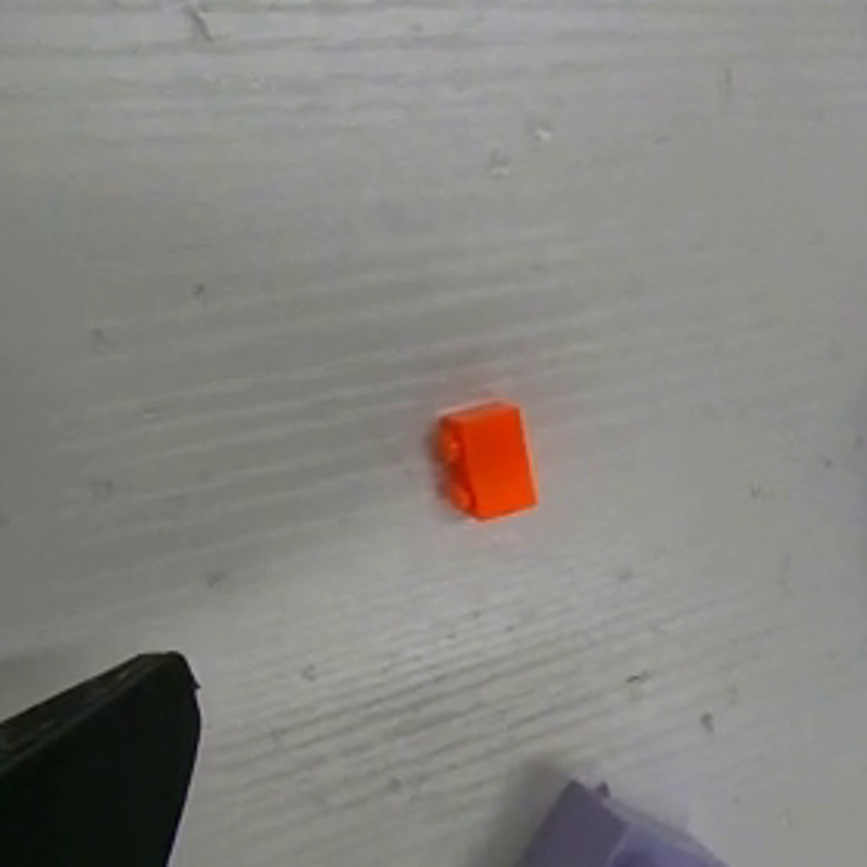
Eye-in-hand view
the small orange brick - width (mm):
12
the small orange brick z-depth (mm):
182
